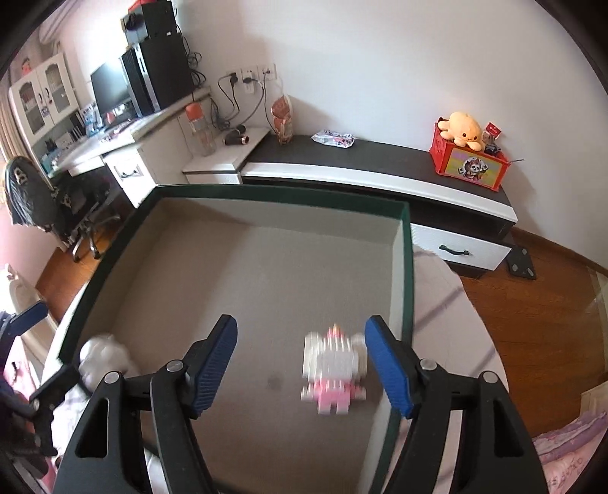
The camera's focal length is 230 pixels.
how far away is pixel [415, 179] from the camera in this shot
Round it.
78 centimetres

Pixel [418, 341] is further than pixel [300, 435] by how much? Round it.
3 centimetres

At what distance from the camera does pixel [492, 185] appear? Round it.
72 centimetres

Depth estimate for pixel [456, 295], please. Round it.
18 centimetres

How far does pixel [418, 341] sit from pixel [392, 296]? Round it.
4 centimetres

